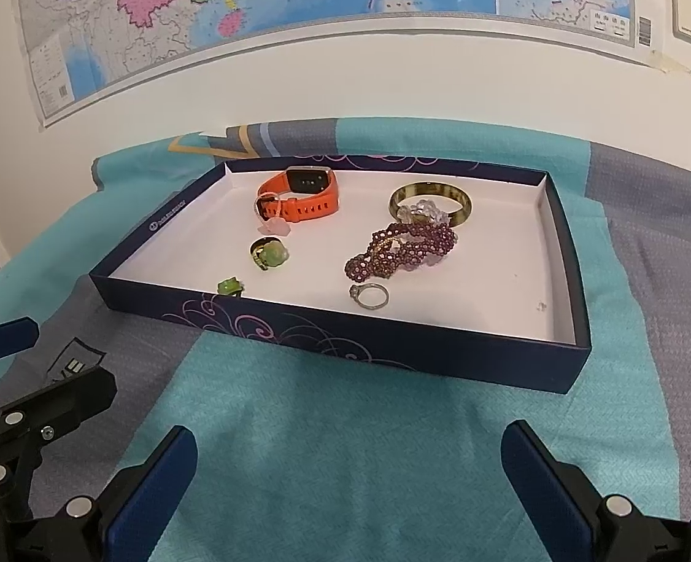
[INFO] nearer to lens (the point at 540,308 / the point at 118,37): the point at 540,308
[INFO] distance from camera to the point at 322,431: 14.9cm
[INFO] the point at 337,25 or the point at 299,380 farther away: the point at 337,25
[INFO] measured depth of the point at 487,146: 32.4cm
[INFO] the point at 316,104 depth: 37.9cm
